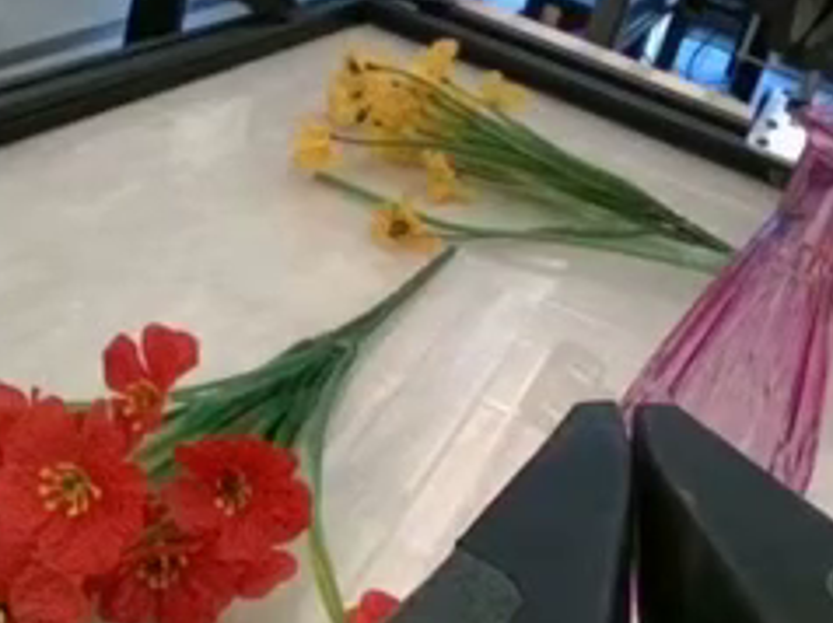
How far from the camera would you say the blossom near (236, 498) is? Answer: approx. 28.1 centimetres
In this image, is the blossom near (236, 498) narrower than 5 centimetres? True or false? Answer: true
